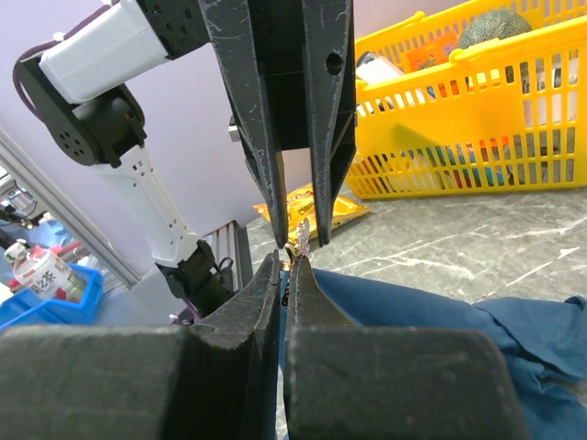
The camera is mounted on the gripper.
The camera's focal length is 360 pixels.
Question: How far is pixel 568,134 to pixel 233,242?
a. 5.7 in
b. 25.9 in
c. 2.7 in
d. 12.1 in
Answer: b. 25.9 in

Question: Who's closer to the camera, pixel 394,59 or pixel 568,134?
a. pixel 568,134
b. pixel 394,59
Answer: a. pixel 568,134

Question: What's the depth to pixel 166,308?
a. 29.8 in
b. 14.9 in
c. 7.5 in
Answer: a. 29.8 in

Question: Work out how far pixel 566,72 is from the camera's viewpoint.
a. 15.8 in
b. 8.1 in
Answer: a. 15.8 in

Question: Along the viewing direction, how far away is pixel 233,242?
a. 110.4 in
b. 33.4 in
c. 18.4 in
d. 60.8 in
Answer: b. 33.4 in

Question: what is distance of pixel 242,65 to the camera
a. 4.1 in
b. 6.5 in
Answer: b. 6.5 in

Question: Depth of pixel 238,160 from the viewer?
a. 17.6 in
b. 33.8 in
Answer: b. 33.8 in

